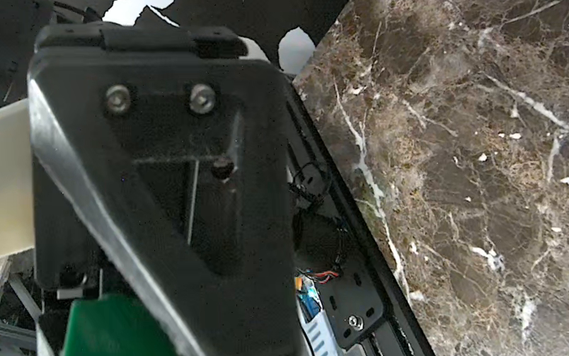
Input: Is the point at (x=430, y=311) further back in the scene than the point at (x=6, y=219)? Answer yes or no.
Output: yes
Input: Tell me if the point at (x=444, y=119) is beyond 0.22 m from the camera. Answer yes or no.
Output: yes
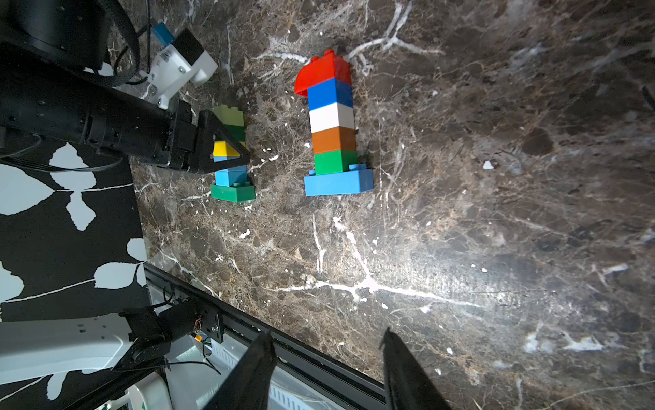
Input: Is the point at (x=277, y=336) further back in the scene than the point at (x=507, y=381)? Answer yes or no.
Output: yes
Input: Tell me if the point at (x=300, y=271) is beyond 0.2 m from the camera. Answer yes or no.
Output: yes
